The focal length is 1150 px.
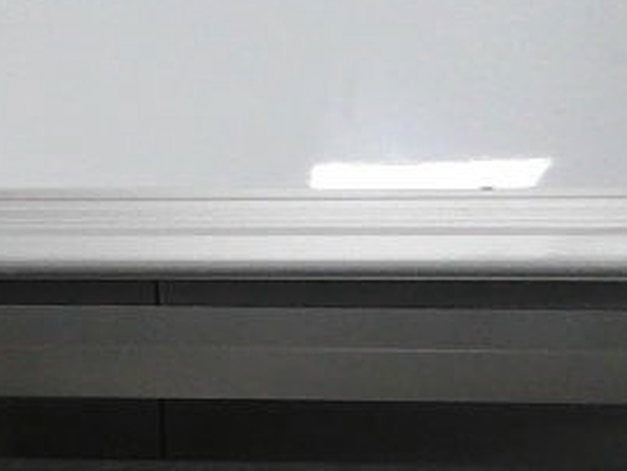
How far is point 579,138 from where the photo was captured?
0.894ft

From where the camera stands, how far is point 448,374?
317 millimetres

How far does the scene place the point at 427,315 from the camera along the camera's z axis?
0.986 ft

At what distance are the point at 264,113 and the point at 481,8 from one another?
0.179 feet

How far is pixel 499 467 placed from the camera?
1.182 ft

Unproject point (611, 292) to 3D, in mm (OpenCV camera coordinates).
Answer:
(72, 14, 288)

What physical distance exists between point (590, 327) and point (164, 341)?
110 millimetres

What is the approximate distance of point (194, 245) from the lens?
0.266 metres

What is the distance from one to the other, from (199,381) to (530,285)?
9.6cm

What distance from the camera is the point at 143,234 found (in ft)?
0.871

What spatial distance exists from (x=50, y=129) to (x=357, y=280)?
0.084 meters

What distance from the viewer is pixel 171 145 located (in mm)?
267

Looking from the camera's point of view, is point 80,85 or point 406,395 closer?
point 80,85

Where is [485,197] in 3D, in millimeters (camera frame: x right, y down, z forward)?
(39, -9, 271)

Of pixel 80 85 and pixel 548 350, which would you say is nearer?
pixel 80 85

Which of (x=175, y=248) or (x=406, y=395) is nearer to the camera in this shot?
(x=175, y=248)

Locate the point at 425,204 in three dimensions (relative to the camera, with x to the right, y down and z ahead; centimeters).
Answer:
(2.6, -0.7, 27.1)

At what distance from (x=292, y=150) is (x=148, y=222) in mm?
38

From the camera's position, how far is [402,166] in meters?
0.271

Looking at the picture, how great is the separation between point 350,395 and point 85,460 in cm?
8.9

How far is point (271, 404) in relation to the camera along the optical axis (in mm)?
342
